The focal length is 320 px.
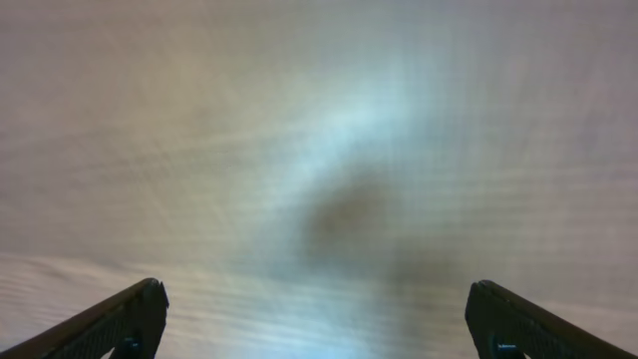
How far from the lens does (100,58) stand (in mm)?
245

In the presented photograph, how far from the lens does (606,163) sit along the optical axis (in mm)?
204

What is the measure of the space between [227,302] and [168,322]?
0.052 meters

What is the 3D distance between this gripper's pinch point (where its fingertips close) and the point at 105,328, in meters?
0.052

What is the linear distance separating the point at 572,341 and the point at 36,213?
13.36 inches

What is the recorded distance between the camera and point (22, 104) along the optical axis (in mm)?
255

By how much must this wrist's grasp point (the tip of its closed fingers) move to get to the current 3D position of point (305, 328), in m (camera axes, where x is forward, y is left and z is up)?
(0.141, 0.008, -0.075)

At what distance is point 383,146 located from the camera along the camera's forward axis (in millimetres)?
222

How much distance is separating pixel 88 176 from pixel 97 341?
0.231 meters

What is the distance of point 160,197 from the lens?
9.63 inches

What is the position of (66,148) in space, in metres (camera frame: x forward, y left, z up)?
(0.253, 0.197, 0.024)

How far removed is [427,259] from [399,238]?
0.024 m

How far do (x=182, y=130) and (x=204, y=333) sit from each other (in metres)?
0.155

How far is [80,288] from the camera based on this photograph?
0.258 metres

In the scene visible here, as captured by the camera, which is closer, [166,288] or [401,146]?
[401,146]

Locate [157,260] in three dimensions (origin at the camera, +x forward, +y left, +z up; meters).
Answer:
(0.248, 0.123, -0.064)

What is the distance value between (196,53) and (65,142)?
12.8 centimetres

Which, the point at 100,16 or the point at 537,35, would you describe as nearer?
the point at 537,35

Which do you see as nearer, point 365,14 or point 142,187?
point 365,14

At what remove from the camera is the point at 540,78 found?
0.207 m

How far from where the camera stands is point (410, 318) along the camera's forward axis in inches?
8.87

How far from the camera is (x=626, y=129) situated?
0.202 m

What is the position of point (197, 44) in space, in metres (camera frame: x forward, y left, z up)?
(0.234, 0.086, 0.098)

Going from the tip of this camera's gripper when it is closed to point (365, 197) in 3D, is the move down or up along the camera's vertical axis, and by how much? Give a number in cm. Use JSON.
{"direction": "up", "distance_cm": 2.1}

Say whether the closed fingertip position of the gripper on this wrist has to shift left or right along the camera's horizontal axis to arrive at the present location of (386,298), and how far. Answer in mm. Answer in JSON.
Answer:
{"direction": "right", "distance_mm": 49}
